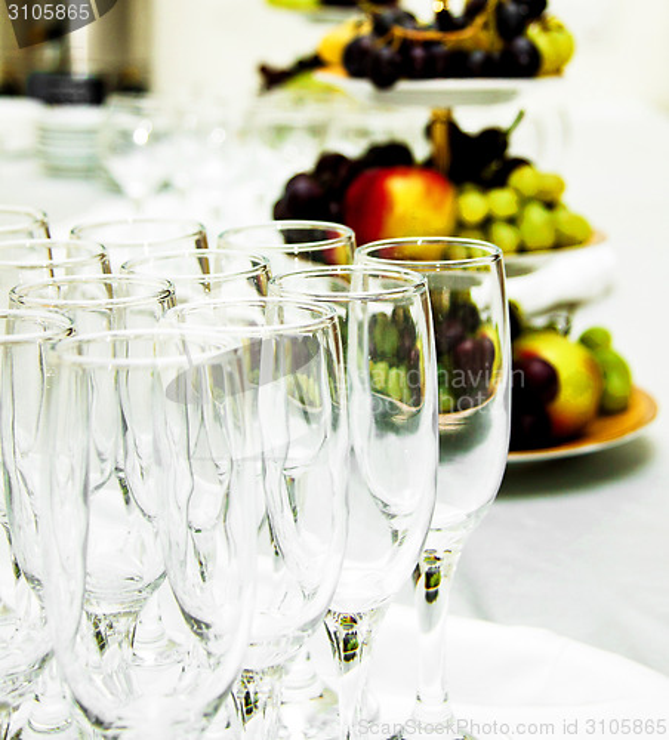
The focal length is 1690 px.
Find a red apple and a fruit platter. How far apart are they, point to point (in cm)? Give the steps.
Red apple: pixel (400, 204), depth ~ 104.1 cm
Fruit platter: pixel (440, 194), depth ~ 105.8 cm
Gap in the image plane ~ 2.7 cm
Depth gap = 105.8 - 104.1 = 1.7 cm
Distance = sqrt(gap in the image plane**2 + depth gap**2) = sqrt(2.7**2 + 1.7**2) = 3.2 cm
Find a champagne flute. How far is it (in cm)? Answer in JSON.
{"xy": [298, 256], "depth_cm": 75.3}
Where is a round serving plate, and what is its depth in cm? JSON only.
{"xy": [438, 89], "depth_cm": 110.6}
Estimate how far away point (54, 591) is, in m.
0.58
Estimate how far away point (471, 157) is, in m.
1.09
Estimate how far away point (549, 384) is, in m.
0.96
